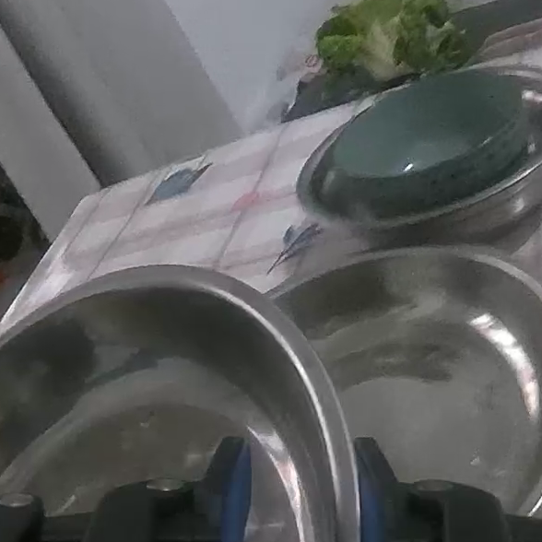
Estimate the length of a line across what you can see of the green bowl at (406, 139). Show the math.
Actual size ≈ 11.3 cm
Opposite edges: (327, 168), (530, 117)
Size in pixels = √((530 - 327)² + (168 - 117)²) = 209 px
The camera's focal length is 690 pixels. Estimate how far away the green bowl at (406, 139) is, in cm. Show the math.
Distance from the camera = focal length × actual size / size in pixels = 690 × 11.3 / 209 = 37.3 cm
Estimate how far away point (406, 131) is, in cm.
38.6
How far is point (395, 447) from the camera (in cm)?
27.7
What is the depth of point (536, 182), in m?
0.333
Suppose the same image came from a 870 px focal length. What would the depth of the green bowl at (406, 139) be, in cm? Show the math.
Distance from the camera = focal length × actual size / size in pixels = 870 × 11.3 / 209 = 47.0 cm
